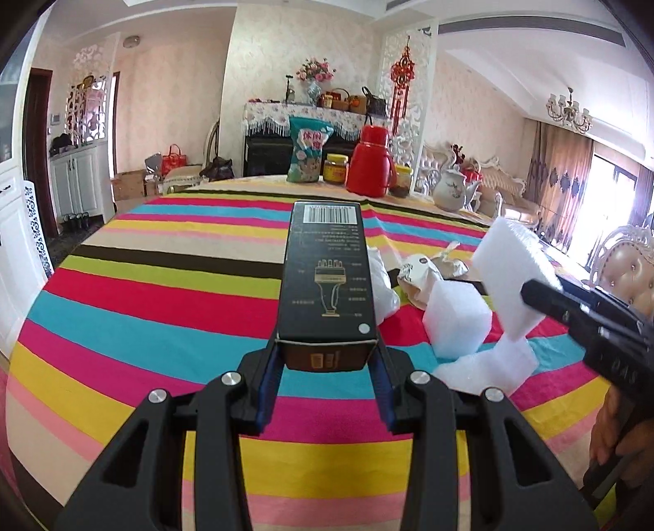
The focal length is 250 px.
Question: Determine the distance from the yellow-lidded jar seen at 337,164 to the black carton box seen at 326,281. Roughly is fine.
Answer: My estimate is 80 centimetres.

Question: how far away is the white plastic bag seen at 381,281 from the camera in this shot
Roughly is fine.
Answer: Estimated at 25 centimetres.

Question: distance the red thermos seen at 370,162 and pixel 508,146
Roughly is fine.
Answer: About 448 centimetres.

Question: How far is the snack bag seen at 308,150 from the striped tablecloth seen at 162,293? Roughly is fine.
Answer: Best guess: 67 centimetres.

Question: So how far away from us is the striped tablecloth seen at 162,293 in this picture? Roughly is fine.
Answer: That's 26 centimetres.

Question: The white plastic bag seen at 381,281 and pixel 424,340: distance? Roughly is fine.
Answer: The distance is about 8 centimetres.

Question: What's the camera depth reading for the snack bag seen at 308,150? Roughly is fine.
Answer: Maybe 77 centimetres.

